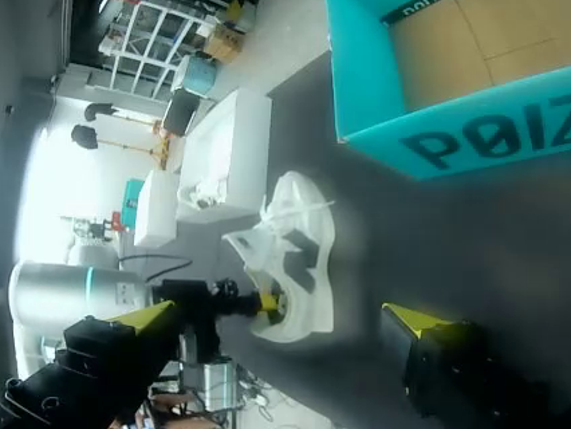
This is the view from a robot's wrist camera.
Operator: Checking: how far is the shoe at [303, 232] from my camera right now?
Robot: 17.8 in
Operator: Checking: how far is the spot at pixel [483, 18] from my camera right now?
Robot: 9.7 in
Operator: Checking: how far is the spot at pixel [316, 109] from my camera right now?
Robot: 20.9 in
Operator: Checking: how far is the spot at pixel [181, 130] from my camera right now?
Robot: 68.7 in
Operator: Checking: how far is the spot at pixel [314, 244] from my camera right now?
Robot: 18.2 in
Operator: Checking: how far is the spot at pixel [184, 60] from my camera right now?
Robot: 130.1 in
